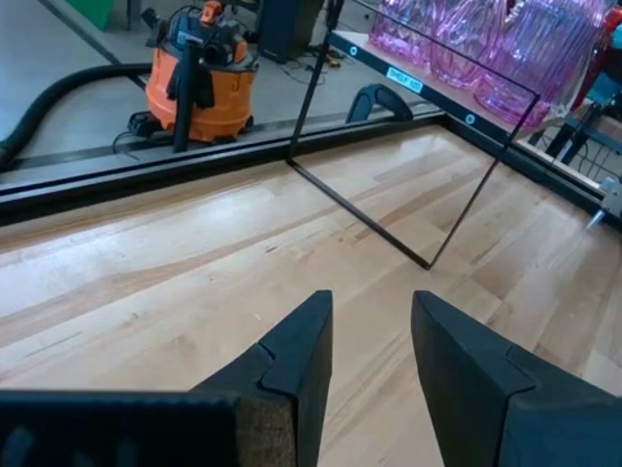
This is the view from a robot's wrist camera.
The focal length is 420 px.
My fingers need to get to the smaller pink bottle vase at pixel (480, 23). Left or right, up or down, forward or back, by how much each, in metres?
right 0.107 m; up 0.104 m; forward 0.296 m
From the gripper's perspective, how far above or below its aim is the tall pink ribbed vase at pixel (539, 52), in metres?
up 0.080 m
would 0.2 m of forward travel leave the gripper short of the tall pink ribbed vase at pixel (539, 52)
yep
